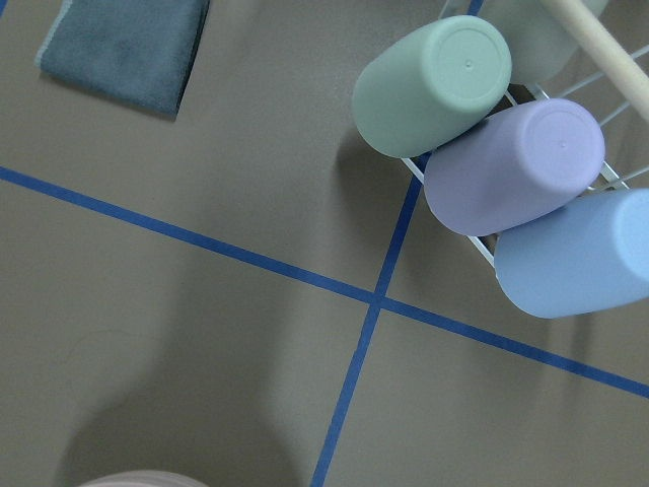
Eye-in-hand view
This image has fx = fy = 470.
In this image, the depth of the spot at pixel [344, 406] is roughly three hundred ninety-two millimetres.
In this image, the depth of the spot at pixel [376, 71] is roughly three hundred five millimetres.
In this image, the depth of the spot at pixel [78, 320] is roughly three hundred ninety-three millimetres.
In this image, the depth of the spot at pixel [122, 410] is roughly three hundred eighty-eight millimetres.
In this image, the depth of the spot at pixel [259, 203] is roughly four hundred four millimetres.
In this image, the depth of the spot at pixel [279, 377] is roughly three hundred ninety-three millimetres.
